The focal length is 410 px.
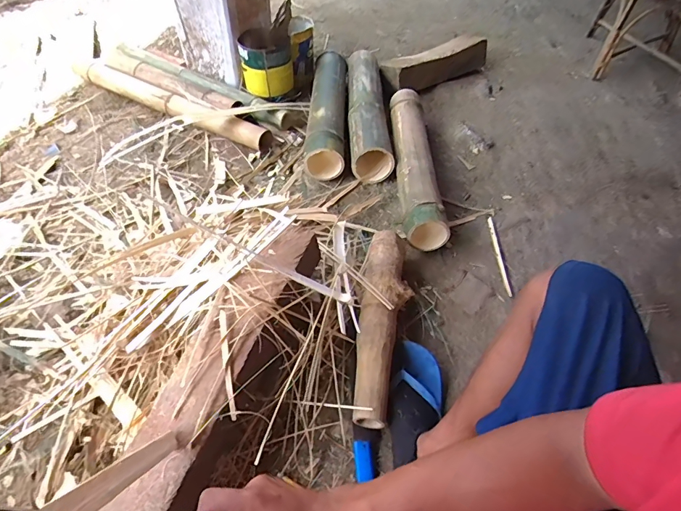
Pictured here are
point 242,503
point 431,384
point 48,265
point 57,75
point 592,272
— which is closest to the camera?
point 242,503

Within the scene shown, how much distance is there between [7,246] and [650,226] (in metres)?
1.74

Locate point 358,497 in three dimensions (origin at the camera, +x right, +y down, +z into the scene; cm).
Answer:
(1.7, 22.5, 37.9)

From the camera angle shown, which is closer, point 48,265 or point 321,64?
point 48,265

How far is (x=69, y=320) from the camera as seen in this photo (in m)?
0.85

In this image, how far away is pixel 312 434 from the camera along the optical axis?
2.384 feet

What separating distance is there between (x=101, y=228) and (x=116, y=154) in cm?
36.3

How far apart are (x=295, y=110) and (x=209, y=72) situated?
0.41m

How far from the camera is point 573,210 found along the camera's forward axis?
46.45 inches

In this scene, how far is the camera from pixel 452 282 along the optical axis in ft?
3.35

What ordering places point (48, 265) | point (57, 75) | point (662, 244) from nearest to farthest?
point (48, 265) → point (662, 244) → point (57, 75)

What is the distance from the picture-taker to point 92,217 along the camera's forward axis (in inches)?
41.93

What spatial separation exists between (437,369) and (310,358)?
0.26 m

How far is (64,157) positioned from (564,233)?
1.48m

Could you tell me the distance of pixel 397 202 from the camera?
115.5 centimetres

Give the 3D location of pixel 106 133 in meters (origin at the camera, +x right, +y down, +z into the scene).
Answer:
(-0.770, -0.401, 1.341)

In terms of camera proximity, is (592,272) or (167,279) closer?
(592,272)

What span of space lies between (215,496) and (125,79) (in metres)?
1.56

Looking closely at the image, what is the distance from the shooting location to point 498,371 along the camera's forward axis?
0.56 m

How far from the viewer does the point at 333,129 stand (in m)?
1.19

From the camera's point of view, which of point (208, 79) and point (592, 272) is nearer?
point (592, 272)

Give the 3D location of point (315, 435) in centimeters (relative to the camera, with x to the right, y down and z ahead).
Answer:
(-4.6, 33.4, 75.6)

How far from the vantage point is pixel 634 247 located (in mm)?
1111
